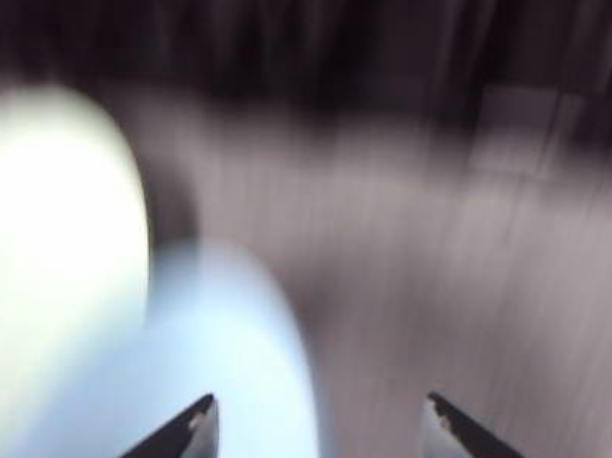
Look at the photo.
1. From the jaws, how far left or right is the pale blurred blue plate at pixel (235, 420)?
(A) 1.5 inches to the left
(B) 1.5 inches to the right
(A)
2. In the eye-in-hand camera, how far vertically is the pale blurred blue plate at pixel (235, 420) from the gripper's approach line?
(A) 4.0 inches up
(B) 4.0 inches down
(B)
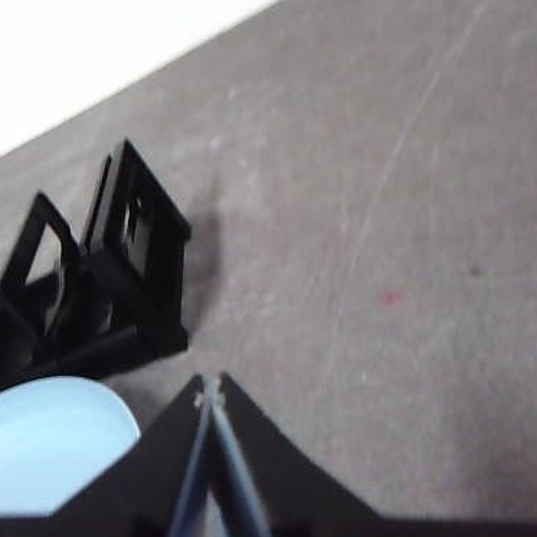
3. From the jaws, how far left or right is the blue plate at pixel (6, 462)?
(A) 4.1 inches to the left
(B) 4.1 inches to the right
(A)
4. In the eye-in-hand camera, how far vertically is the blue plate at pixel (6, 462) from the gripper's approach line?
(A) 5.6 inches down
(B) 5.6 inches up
(A)
